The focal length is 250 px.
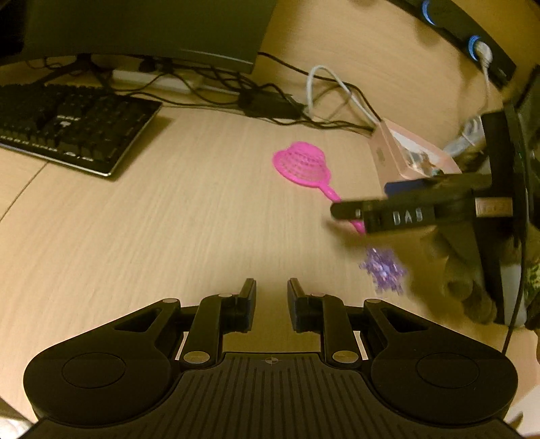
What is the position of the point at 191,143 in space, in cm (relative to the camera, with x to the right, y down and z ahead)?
(-10.4, -10.5, 31.2)

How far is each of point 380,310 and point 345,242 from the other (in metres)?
0.201

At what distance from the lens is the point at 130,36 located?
0.258 m

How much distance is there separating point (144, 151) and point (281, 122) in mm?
248

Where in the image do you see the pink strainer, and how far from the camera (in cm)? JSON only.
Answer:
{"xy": [302, 165], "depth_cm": 31.7}

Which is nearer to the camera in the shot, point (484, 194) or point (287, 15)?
point (484, 194)

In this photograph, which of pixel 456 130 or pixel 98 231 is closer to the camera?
pixel 98 231

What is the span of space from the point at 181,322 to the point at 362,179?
14.41 inches

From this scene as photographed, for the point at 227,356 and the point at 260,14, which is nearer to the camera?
the point at 227,356

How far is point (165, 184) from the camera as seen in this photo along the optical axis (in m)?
0.254

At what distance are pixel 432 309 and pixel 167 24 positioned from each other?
0.516 metres

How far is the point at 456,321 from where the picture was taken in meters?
0.250

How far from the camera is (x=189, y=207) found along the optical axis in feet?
0.802

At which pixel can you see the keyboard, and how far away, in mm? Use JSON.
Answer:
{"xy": [68, 122], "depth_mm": 222}

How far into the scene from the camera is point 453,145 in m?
0.456

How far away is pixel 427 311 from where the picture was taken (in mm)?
248

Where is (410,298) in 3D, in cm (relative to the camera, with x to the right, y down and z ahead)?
(16.3, 8.7, 25.3)

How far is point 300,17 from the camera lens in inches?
13.56

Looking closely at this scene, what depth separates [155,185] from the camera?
0.249 m
